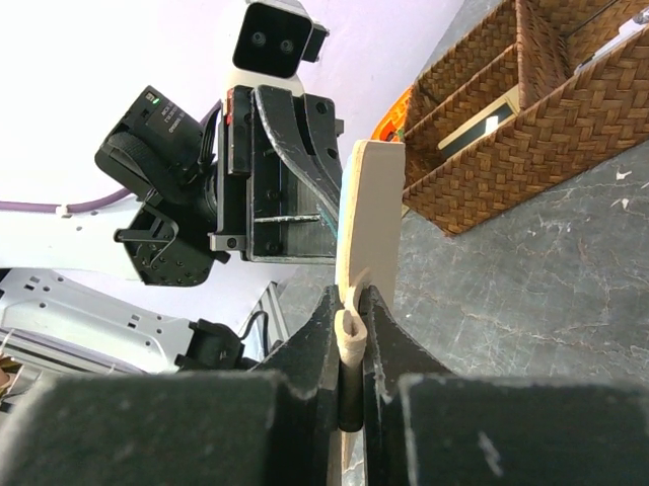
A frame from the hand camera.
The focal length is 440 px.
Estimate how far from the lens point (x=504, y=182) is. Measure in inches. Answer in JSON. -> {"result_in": 14.1}
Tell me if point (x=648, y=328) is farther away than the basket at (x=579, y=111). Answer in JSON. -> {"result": false}
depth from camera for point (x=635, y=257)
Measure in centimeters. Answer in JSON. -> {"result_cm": 26.0}
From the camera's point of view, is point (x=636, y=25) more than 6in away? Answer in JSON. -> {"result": true}
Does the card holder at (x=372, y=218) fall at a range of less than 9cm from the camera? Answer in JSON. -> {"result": false}
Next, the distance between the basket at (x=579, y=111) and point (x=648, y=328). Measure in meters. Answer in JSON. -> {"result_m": 0.148}
